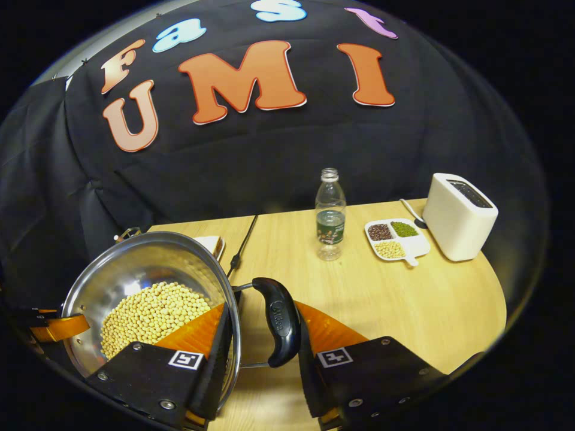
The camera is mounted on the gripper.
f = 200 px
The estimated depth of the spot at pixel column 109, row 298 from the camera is 15 cm.
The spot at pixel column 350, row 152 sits 56 cm from the camera.
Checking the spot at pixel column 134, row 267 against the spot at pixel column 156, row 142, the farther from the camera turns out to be the spot at pixel column 156, row 142.
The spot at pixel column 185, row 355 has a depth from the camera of 5 cm.
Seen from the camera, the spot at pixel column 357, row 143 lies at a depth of 54 cm.
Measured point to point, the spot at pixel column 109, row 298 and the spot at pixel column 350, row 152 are 70 cm apart.
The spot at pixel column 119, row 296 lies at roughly 16 cm from the camera.
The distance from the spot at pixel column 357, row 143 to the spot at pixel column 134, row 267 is 65 cm.
